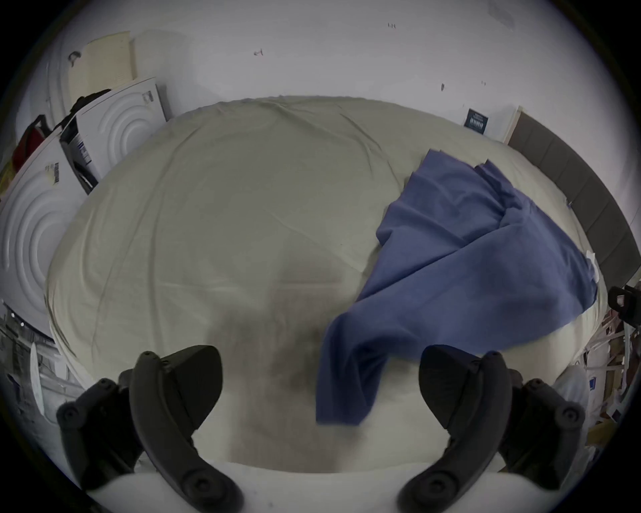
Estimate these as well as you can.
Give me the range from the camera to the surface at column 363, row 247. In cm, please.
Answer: 17.7 cm.
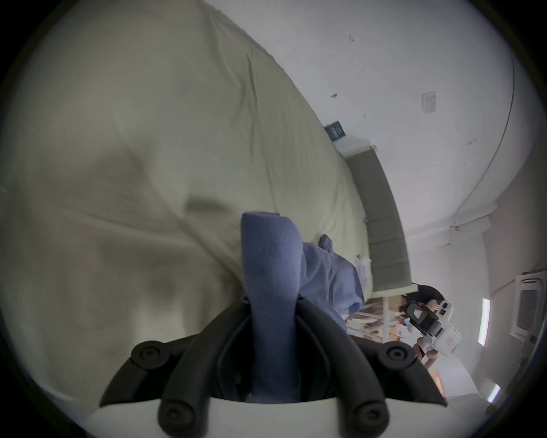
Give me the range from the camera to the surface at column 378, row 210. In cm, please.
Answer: 103.4 cm.
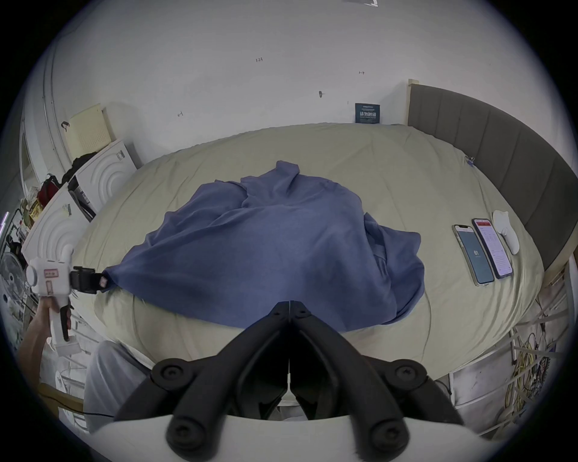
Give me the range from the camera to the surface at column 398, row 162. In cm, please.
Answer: 43.0 cm.
